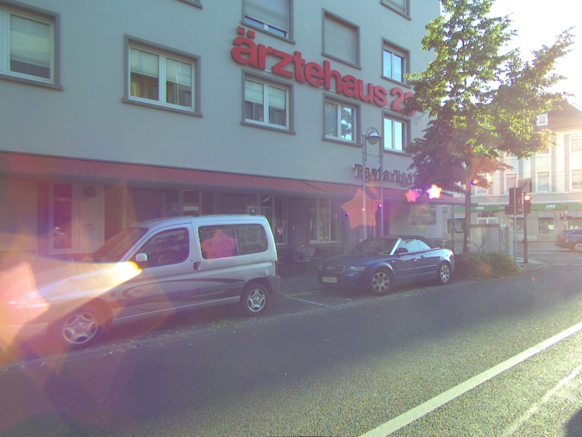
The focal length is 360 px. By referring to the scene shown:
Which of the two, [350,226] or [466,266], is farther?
[350,226]

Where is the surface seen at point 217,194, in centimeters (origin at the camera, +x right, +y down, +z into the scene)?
(-223, -71, 1102)

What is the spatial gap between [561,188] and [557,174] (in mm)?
1444

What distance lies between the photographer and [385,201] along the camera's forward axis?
15451mm

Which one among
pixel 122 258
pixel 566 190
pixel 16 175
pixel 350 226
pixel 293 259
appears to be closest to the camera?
pixel 122 258

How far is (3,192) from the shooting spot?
8.09 meters

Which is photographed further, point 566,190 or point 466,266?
point 566,190

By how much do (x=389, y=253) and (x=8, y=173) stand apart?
25.6 ft

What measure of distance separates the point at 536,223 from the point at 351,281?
37.6 metres

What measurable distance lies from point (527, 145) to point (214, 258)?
1001 cm

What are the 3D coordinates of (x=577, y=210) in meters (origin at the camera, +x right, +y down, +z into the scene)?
(28.67, -0.79, 34.35)

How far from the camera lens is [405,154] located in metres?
16.3

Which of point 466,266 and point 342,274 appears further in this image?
point 466,266

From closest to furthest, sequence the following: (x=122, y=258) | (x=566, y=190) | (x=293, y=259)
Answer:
(x=122, y=258) < (x=293, y=259) < (x=566, y=190)

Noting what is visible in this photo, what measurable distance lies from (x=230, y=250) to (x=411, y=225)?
12382 millimetres

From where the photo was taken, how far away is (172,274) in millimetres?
5512

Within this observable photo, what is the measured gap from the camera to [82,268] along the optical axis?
4.94 meters

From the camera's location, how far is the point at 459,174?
1361 cm

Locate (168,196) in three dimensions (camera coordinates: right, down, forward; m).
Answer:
(-5.03, -0.87, 15.09)

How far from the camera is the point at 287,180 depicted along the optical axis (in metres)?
11.7

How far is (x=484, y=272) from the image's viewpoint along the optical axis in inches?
432

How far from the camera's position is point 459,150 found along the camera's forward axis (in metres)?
13.7

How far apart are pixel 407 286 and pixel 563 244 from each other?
1894 cm
